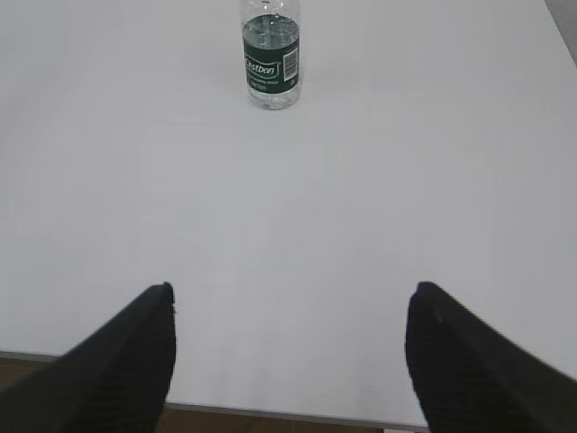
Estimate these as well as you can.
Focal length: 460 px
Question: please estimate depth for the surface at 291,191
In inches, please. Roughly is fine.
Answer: Approx. 17 in.

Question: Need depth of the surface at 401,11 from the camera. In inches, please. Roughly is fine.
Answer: Approx. 24 in.

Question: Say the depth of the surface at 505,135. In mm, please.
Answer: Approx. 472 mm.

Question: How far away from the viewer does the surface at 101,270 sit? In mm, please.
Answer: Approx. 389 mm.

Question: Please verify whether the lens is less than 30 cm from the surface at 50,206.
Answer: No.

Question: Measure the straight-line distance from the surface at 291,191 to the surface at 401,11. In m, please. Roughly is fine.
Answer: Approx. 0.34 m.

